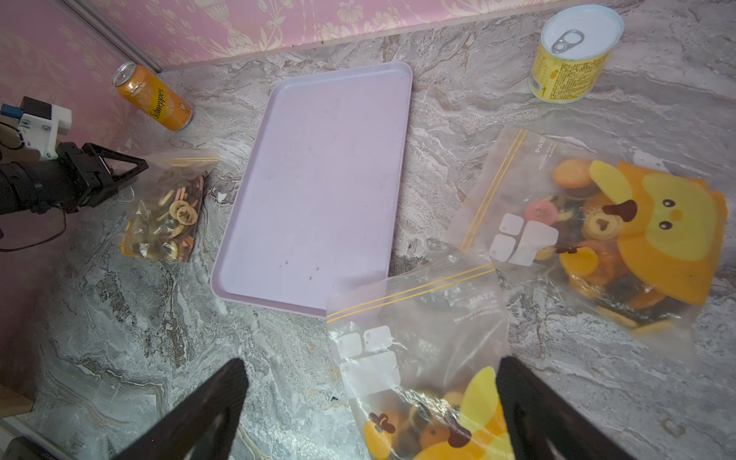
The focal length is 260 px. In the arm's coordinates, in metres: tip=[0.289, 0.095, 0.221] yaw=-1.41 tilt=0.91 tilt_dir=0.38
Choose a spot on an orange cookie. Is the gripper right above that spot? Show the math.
Orange cookie: at (571, 174)
Spot straight below the gripper: (418, 357)
Gap right in the image ≈ 0.174 m
Gap up in the image ≈ 0.168 m
Image right, in the arm's axes = (cos(yaw), sin(yaw)) = (cos(-1.41), sin(-1.41)) = (0.160, -0.987)
Image up, in the arm's axes = (-sin(yaw), cos(yaw)) = (0.987, 0.160)
Move = gap right * image right + gap up * image up = 0.174 * (0.160, -0.987) + 0.168 * (0.987, 0.160) = (0.194, -0.145) m
New position = tip + move = (0.289, 0.095) + (0.194, -0.145) = (0.483, -0.050) m
Length of the move = sqrt(0.194^2 + (-0.145)^2) = 0.242 m
Lined up (within 0.02 m)? 0.242 >= 0.02, so no
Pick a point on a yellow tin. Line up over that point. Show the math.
Yellow tin: at (581, 35)
Spot straight below the gripper: (418, 357)
Gap right in the image ≈ 0.203 m
Gap up in the image ≈ 0.301 m
Image right, in the arm's axes = (cos(yaw), sin(yaw)) = (cos(-1.41), sin(-1.41)) = (0.160, -0.987)
Image up, in the arm's axes = (-sin(yaw), cos(yaw)) = (0.987, 0.160)
Move = gap right * image right + gap up * image up = 0.203 * (0.160, -0.987) + 0.301 * (0.987, 0.160) = (0.330, -0.152) m
New position = tip + move = (0.289, 0.095) + (0.330, -0.152) = (0.619, -0.057) m
Length of the move = sqrt(0.330^2 + (-0.152)^2) = 0.363 m
Already lined up (within 0.02 m)? 0.363 >= 0.02, so no
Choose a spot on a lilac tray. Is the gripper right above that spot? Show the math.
Lilac tray: at (308, 238)
Spot straight below the gripper: (418, 357)
Gap right in the image ≈ -0.151 m
Gap up in the image ≈ 0.140 m
Image right, in the arm's axes = (cos(yaw), sin(yaw)) = (cos(-1.41), sin(-1.41)) = (0.160, -0.987)
Image up, in the arm's axes = (-sin(yaw), cos(yaw)) = (0.987, 0.160)
Move = gap right * image right + gap up * image up = -0.151 * (0.160, -0.987) + 0.140 * (0.987, 0.160) = (0.114, 0.171) m
New position = tip + move = (0.289, 0.095) + (0.114, 0.171) = (0.403, 0.266) m
Length of the move = sqrt(0.114^2 + 0.171^2) = 0.206 m
Lined up (within 0.02 m)? 0.206 >= 0.02, so no
